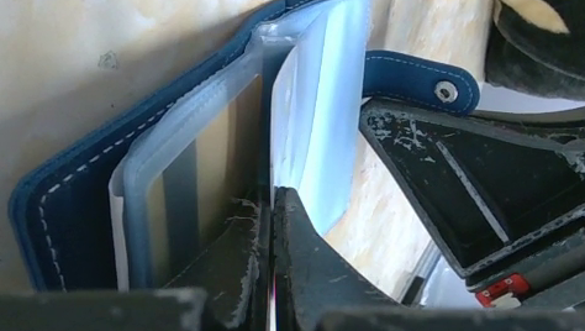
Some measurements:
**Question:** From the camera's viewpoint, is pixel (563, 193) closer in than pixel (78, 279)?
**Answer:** no

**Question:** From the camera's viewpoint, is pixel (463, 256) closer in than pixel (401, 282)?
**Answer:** yes

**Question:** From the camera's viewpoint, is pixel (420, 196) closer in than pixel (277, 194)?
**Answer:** no

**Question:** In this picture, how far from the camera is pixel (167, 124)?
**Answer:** about 11.0 cm

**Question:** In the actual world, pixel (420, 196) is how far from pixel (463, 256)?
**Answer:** about 2.9 cm

